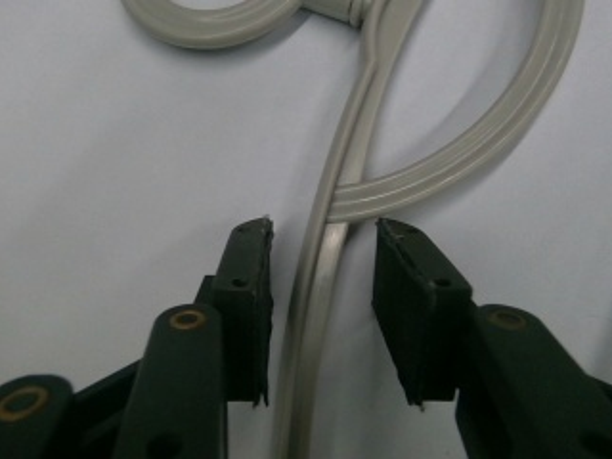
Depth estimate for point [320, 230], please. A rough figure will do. It's 0.10 m away.
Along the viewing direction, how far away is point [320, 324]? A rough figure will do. It's about 0.10 m away.
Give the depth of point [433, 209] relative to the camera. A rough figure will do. The depth is 0.11 m.
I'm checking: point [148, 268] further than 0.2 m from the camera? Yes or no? no
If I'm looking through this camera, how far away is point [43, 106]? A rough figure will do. Somewhere near 0.12 m.
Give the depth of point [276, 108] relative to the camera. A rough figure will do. Approximately 0.12 m.
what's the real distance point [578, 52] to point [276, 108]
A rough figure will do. I get 0.09 m.
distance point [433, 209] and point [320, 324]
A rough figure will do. roughly 0.04 m
